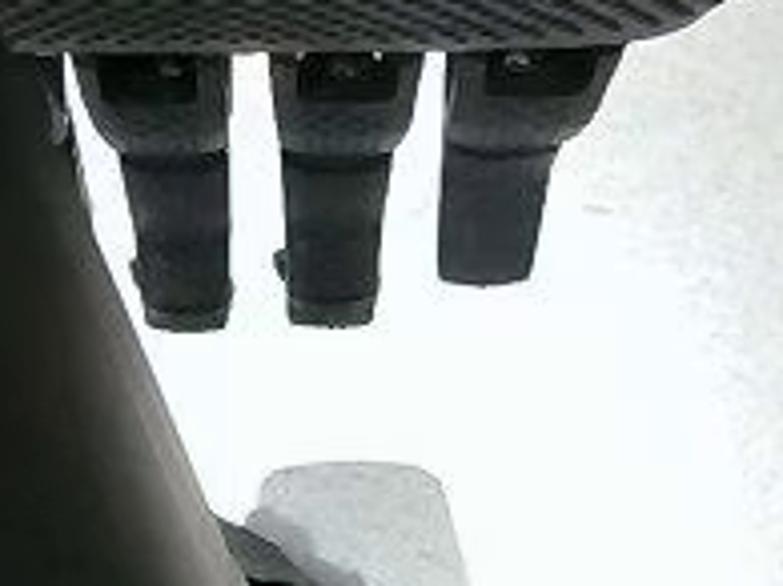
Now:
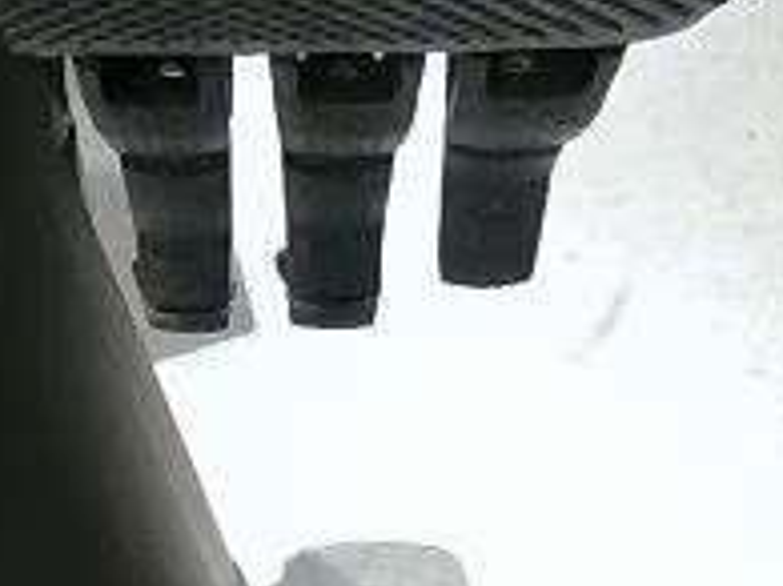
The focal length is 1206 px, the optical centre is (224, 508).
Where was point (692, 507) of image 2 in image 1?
[542, 348]
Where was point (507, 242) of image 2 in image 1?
on the gripper
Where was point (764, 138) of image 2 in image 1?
out of view
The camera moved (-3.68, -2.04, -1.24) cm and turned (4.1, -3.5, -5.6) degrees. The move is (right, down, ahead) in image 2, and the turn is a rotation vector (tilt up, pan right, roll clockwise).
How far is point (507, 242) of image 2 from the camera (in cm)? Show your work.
Match in image 1: it moves with the camera, so can't triangulate
Depth ≈ 16.5 cm
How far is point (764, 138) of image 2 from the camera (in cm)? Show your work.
Match in image 1: out of view, so can't triangulate
Depth ≈ 66.7 cm
